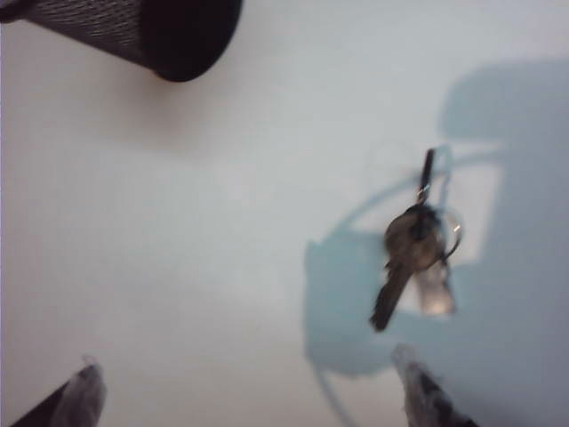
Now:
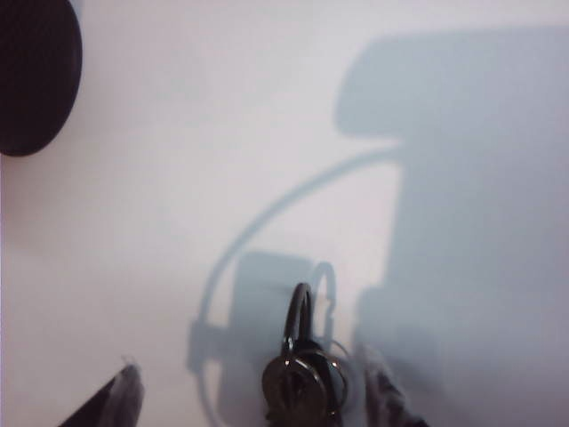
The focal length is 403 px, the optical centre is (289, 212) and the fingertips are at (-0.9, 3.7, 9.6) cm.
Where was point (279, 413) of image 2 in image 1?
[401, 257]
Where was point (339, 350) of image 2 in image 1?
[452, 212]
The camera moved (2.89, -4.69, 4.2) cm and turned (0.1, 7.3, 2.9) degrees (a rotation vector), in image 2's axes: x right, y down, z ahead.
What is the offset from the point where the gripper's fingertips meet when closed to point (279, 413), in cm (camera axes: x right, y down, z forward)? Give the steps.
Same point in image 1: (401, 257)
Lens distortion: small
With the camera's turn undone = (401, 257) rotated by (-0.1, -7.3, -2.9) degrees = (349, 252)
Shift in y = 252 - 413 = -161 px
Pixels from centre = 252 - 212 = 40 px
Depth = (focal length · move down - pixels from centre · move ahead) / shift = (403 · (-4.69) - 40 · 4.2) / (-161) = (-1890.07 - 168) / (-161) = -2058.07 / (-161) = 12.8 cm
Right of the camera = (x - centre x) · depth / focal length = (279 - 289) · 12.8 / 403 = -0.3 cm
Down from the camera = (y - centre y) · depth / focal length = (413 - 212) · 12.8 / 403 = 6.4 cm
Offset = (right, down, depth) - fingertips = (-0.3, 6.4, 12.8) - (-0.9, 3.7, 9.6) = (0.6, 2.7, 3.2) cm
Between the fingers? no
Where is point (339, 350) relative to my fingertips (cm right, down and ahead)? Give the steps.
Same point in image 1: (452, 212)
Lens distortion: small
With the camera's turn undone = (452, 212) rotated by (-0.1, -7.3, -2.9) degrees = (395, 206)
Shift in y = 206 - 350 = -144 px
Pixels from centre = 206 - 212 = -6 px
Depth = (focal length · move down - pixels from centre · move ahead) / shift = (403 · (-4.69) - (-6) · 4.2) / (-144) = (-1890.07 - (-25.2)) / (-144) = -1864.87 / (-144) = 13.0 cm
Right of the camera = (x - centre x) · depth / focal length = (339 - 289) · 13.0 / 403 = 1.6 cm
Down from the camera = (y - centre y) · depth / focal length = (350 - 212) · 13.0 / 403 = 4.5 cm
Offset = (right, down, depth) - fingertips = (1.6, 4.5, 13.0) - (-0.9, 3.7, 9.6) = (2.5, 0.8, 3.4) cm
Between the fingers? no
